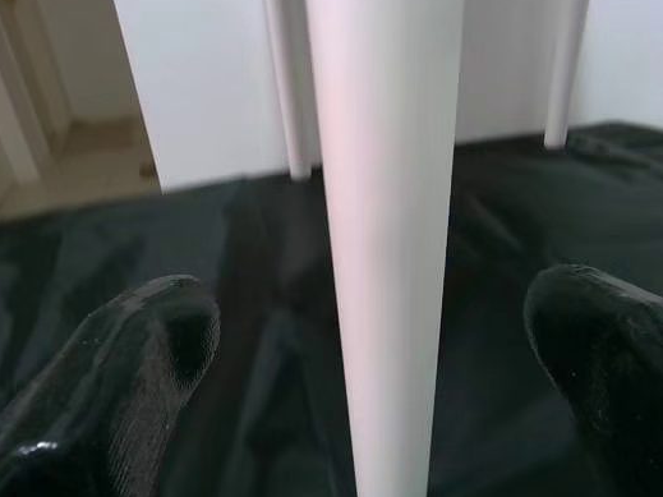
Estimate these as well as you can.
**Question:** Could you estimate how far the point at (631, 373) is from the camera?
[A] 7.0 centimetres
[B] 3.5 centimetres
[C] 1.7 centimetres
**Answer:** A

**Question:** Checking: how far is the point at (436, 225) from my camera right now?
[A] 8.8 centimetres
[B] 15.5 centimetres
**Answer:** B

**Question:** Does the camera see the point at (603, 460) at a greater distance than the point at (556, 49)?
[A] Yes
[B] No
**Answer:** B

